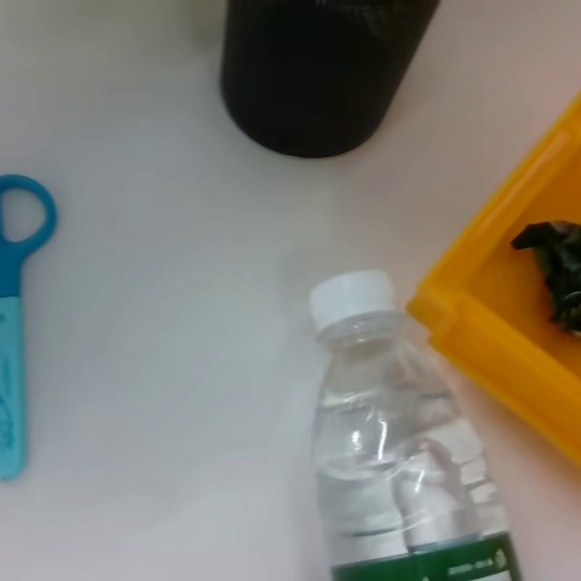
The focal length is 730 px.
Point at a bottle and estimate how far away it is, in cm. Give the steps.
Location: (314, 69)
Edges: (222, 78), (401, 78)
Size in the image = 401 - 222 = 179 px
True size ≈ 7.6 cm
Distance = focal length × true size / size in the image = 730 × 7.6 / 179 = 31.0 cm
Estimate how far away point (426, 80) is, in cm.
34.6
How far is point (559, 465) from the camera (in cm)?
28.7
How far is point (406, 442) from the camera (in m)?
0.241
